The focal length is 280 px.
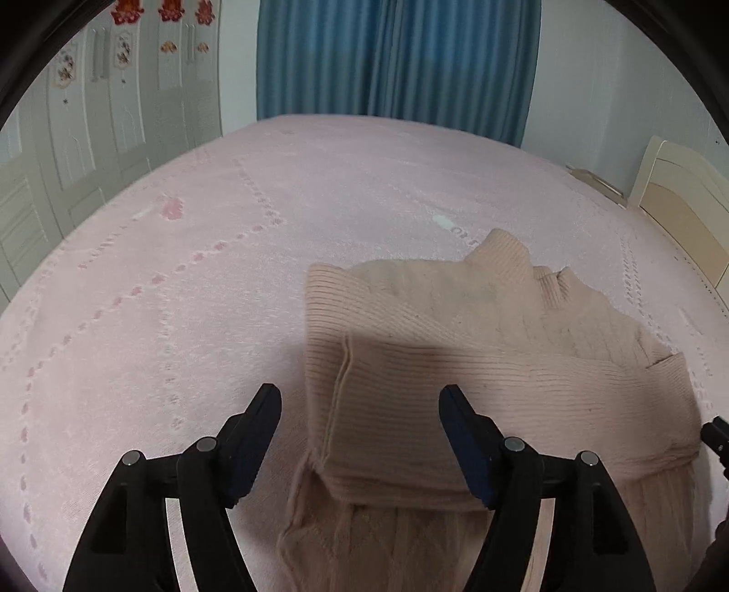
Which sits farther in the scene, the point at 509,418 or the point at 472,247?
the point at 472,247

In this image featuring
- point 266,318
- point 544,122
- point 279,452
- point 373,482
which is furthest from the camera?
point 544,122

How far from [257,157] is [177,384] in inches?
20.62

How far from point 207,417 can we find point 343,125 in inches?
40.25

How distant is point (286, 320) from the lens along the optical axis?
19.4 centimetres

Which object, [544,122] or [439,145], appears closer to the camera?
[439,145]

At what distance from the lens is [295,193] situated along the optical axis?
0.353m

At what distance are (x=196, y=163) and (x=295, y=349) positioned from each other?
605 millimetres

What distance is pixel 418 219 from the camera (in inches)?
12.49

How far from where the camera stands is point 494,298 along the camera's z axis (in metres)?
0.225

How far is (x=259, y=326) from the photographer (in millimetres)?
189

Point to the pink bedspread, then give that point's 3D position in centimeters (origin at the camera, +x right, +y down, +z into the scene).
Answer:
[182,296], at (-15.1, -1.7, 20.4)

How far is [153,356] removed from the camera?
16.2 cm

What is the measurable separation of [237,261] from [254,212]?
0.337 ft

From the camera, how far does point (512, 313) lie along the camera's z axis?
21.4cm

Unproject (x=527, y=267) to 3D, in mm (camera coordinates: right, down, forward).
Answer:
(158, -46, 230)

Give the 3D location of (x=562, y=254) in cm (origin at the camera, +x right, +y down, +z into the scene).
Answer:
(27.9, -8.6, 30.9)

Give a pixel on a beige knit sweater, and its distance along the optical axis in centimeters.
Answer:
[479,364], 15.7 centimeters

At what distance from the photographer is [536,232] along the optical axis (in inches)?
13.52
